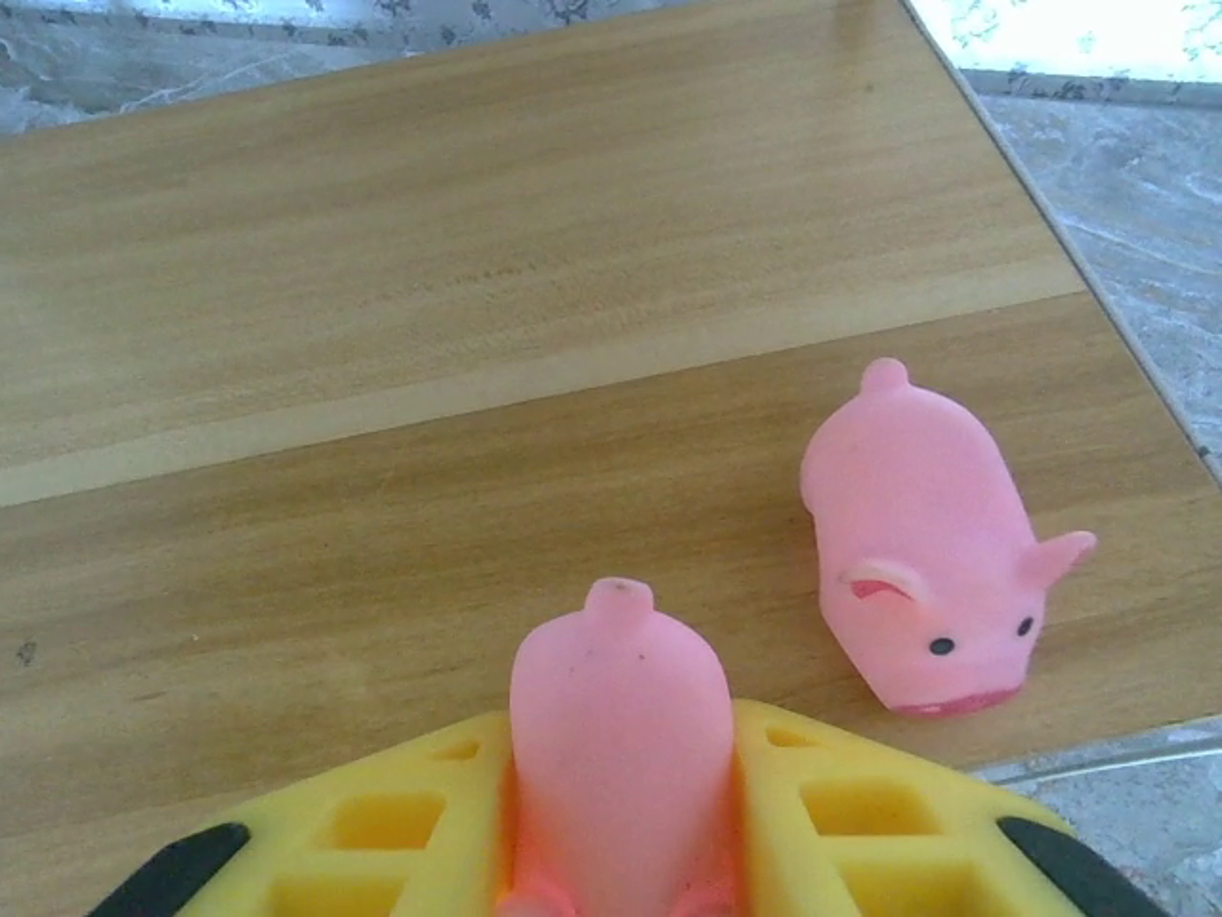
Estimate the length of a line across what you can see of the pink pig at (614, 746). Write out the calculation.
Actual size ≈ 2.3 cm
Edge pixels: (512, 746), (734, 746)
Size in the image = 734 − 512 = 222 px
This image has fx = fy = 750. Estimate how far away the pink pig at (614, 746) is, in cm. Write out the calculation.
Depth = focal length × actual size ÷ size in the image = 750 × 2.3 ÷ 222 = 7.8 cm
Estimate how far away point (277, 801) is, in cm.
6.8
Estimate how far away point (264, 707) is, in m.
0.120
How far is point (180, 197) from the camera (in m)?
0.181
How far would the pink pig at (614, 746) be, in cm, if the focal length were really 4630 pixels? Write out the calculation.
Depth = focal length × actual size ÷ size in the image = 4630 × 2.3 ÷ 222 = 48.0 cm
